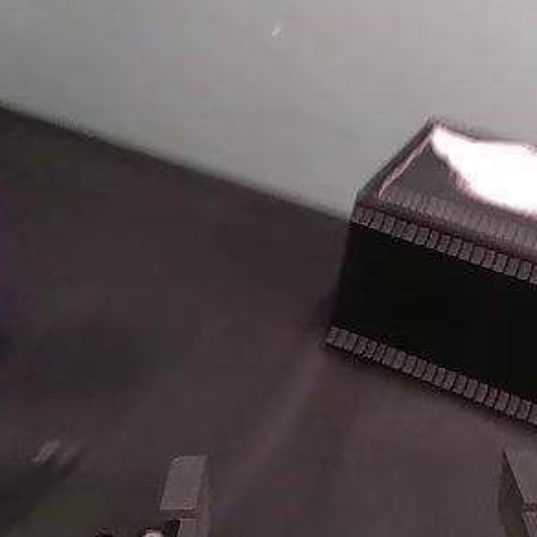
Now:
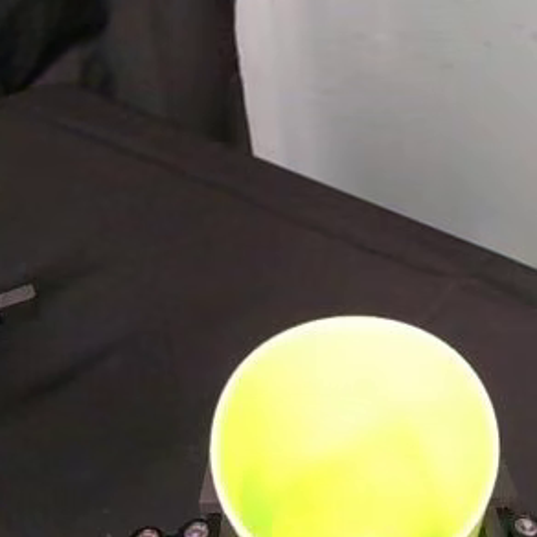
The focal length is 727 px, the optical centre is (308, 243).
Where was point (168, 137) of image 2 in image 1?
out of view
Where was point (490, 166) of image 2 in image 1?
[119, 114]
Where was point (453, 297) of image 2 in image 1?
[47, 153]
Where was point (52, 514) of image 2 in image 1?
out of view
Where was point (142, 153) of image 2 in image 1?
out of view
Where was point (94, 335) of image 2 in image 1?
out of view
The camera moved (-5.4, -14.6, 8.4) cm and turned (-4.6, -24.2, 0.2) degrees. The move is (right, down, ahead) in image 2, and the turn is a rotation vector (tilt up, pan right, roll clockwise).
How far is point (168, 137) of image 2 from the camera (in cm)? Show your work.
Match in image 1: out of view, so can't triangulate
Depth by eye ≈ 69.9 cm
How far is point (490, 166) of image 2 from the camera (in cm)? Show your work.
Match in image 1: (119, 114)
Lens distortion: small
Without the rotation = (119, 114) rotated by (4.6, 24.2, -0.2) degrees = (430, 55)
Disparity in y = 55 − 166 = -111 px
Pixels from centre = 55 − 243 = -188 px
Depth = (focal length × move down − pixels from centre × move ahead) ÷ disparity = (727 × (-14.6) − (-188) × 8.4) ÷ (-111) = (-10614.2 − (-1579.2)) ÷ (-111) = -9035 ÷ (-111) = 81.4 cm
